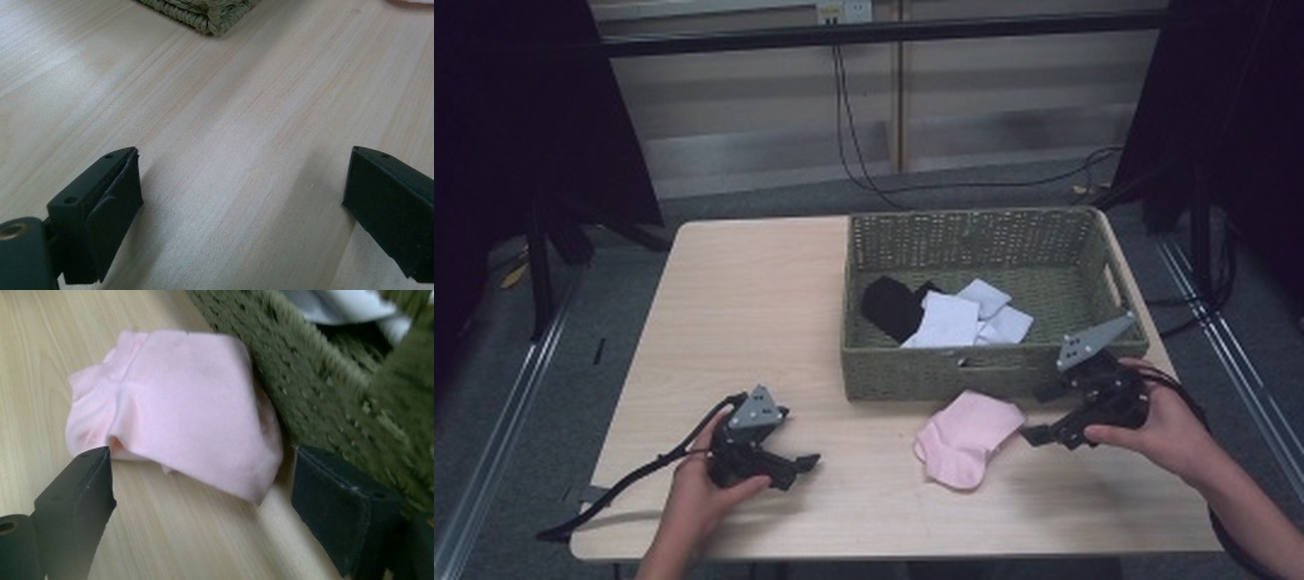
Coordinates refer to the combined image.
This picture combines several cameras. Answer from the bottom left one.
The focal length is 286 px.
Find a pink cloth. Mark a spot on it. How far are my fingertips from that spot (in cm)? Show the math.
Where the fingertips would meet: at (200, 464), depth ~ 11.2 cm
Pink cloth: at (176, 408), depth ~ 16.1 cm
Ahead = object depth - fingertip depth = 16.1 - 11.2 = 4.9 cm
Right of the fingertips ~ -1.0 cm
Down from the fingertips ~ -2.8 cm
Distance = sqrt(ahead**2 + right**2 + down**2) = sqrt(4.9**2 + (-1.0)**2 + (-2.8)**2) = 5.7 cm
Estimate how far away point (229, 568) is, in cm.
15.4
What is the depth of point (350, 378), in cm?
10.0
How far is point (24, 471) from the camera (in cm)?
20.0
